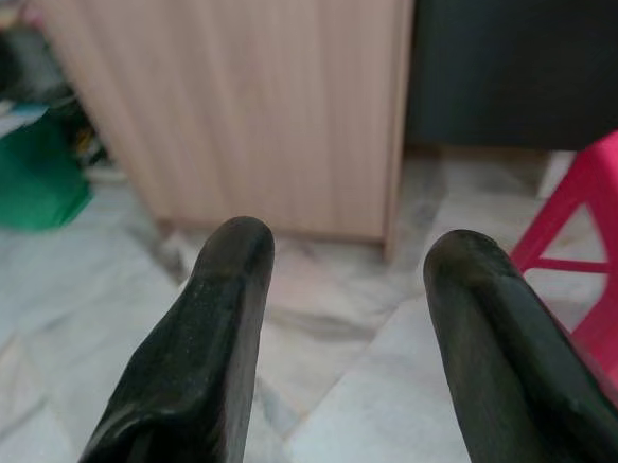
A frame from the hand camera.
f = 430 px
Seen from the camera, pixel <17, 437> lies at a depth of 0.791 m.
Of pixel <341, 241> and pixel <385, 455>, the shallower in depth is pixel <385, 455>.
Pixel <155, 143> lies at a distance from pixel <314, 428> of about 0.602 m.
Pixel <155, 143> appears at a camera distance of 0.831 m.
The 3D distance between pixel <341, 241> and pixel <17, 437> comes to 0.745 m.
